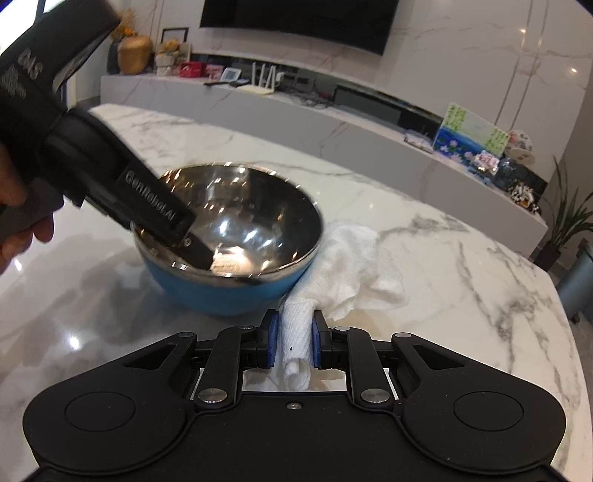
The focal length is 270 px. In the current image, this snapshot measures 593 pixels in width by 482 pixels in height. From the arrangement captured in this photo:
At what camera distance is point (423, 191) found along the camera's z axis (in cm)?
120.2

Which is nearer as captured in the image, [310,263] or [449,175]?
[310,263]

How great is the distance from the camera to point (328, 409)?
0.175 feet

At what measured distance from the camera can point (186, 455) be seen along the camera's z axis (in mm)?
37

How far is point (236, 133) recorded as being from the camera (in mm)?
467

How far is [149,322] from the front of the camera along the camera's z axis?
0.544 feet

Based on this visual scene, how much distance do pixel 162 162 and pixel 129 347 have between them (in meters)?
0.269

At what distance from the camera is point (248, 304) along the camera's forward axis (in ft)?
0.444

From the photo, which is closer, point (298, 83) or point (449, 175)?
point (449, 175)

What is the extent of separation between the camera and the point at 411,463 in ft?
0.116

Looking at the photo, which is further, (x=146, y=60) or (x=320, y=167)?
(x=146, y=60)

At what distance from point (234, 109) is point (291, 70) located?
1.334 feet

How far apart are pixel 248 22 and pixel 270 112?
0.623 meters

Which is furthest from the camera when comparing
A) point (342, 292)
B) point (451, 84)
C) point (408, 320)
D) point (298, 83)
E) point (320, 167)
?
point (298, 83)

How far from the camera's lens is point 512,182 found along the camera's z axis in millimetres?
1072

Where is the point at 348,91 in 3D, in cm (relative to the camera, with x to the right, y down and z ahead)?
(29.8, -86.3, 132.5)

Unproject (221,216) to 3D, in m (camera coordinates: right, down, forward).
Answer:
(-0.054, -0.024, 0.200)

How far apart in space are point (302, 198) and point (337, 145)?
118.7cm

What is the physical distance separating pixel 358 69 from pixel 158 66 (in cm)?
136.6

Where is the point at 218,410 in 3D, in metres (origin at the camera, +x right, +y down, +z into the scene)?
(-0.016, 0.034, 0.051)

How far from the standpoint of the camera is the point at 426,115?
48.64 inches

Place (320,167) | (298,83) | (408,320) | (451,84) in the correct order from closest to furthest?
1. (408,320)
2. (320,167)
3. (451,84)
4. (298,83)

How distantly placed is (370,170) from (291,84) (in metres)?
0.693
